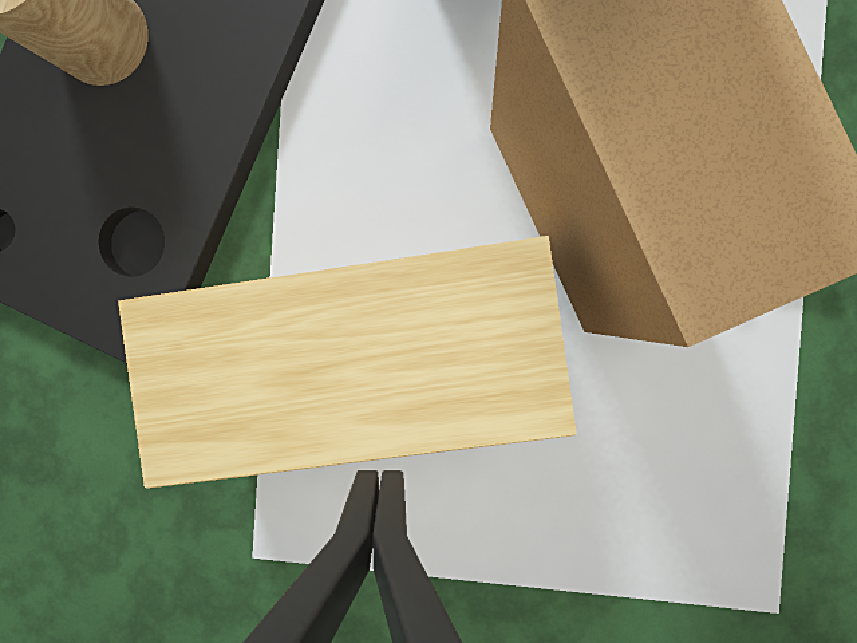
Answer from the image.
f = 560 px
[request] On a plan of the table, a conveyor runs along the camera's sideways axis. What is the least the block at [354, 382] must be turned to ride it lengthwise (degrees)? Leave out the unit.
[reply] 8
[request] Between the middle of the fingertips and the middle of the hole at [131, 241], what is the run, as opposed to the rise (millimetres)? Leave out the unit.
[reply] 154
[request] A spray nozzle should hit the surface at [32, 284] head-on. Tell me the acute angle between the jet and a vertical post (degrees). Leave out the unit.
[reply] 0
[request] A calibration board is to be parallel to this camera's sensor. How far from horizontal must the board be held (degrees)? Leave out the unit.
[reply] 5
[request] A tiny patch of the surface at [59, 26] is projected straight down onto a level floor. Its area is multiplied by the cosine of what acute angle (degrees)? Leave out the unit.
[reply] 90
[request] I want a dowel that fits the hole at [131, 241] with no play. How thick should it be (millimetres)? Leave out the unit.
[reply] 32
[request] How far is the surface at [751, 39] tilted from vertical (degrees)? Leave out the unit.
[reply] 90
